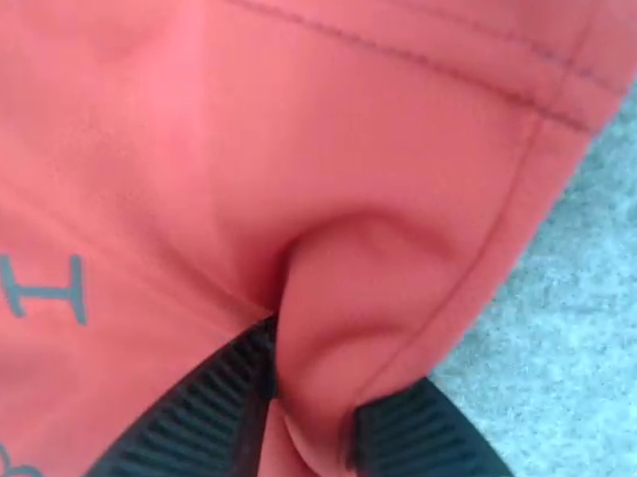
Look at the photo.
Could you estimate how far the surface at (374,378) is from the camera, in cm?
10.6 cm.
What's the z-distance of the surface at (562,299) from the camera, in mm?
129 mm.
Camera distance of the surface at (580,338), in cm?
13.3 cm.
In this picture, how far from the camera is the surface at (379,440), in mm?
91 mm.
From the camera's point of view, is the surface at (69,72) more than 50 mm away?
Yes.
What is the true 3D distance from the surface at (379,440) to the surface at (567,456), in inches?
3.4 in.
